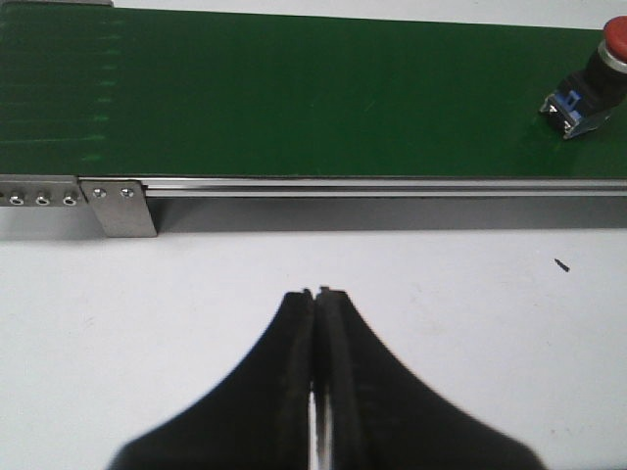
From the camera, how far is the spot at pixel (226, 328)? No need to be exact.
0.31 m
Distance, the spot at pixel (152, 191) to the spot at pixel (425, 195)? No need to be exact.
0.18 m
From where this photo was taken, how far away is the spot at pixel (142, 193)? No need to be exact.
0.29 m
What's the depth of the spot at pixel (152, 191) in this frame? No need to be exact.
0.29 m
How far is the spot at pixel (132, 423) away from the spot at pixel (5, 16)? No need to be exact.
0.29 m
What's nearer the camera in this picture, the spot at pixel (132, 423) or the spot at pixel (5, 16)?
the spot at pixel (132, 423)
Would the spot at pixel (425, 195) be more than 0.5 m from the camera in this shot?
no
